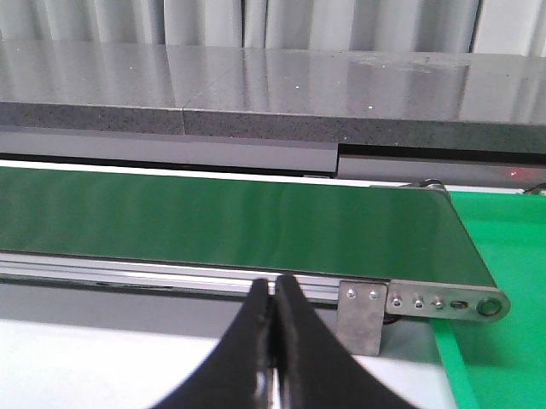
I'm checking: the point at (154, 181) further than 9 inches from the camera? (Y/N)
Answer:
Y
I'm checking: the point at (460, 133) further than 30 inches from the camera? (Y/N)
Answer:
N
I'm checking: the point at (166, 275) further than 5.1 inches from the camera? (Y/N)
Answer:
Y
I'm checking: the point at (34, 237) further than 20 inches from the camera? (Y/N)
Answer:
N
